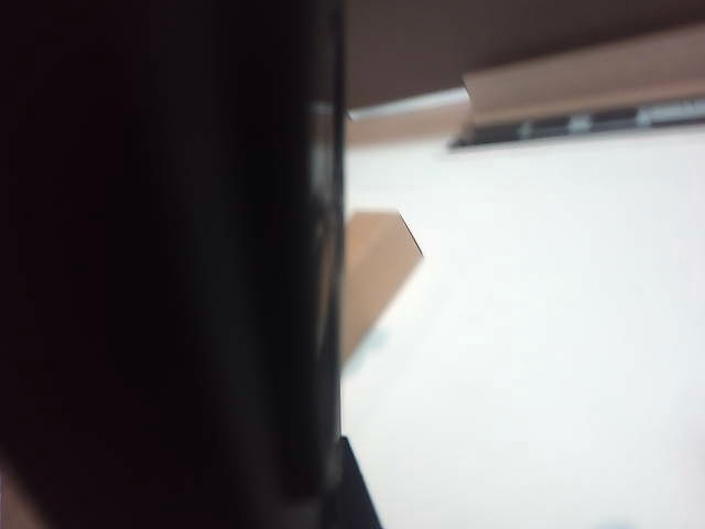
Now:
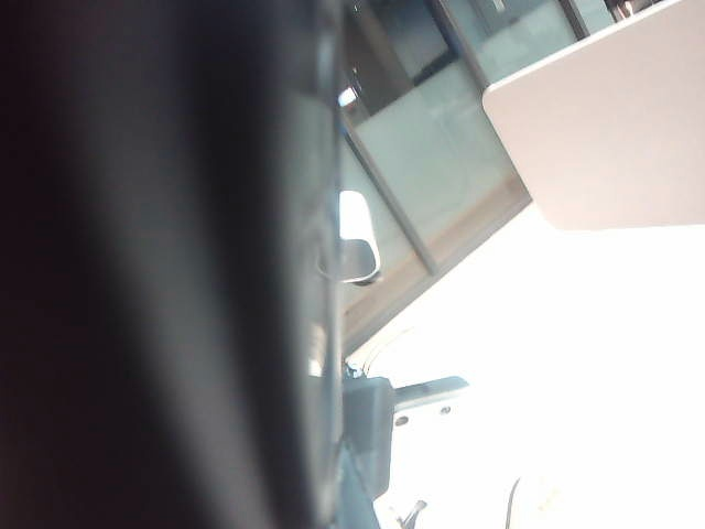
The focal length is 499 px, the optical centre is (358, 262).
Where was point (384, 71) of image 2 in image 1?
out of view
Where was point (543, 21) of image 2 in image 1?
out of view
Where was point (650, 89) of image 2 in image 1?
out of view
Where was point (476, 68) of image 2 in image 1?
out of view
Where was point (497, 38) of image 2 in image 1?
out of view
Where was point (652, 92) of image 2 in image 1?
out of view
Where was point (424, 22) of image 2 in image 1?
out of view
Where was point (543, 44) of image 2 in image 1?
out of view
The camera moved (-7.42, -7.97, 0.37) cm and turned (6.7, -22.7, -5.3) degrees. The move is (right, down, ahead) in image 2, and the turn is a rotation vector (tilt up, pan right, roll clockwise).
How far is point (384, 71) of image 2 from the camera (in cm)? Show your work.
Match in image 1: out of view, so can't triangulate
Depth by eye ≈ 318.4 cm
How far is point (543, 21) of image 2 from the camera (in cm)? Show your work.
Match in image 1: out of view, so can't triangulate
Depth by eye ≈ 348.7 cm
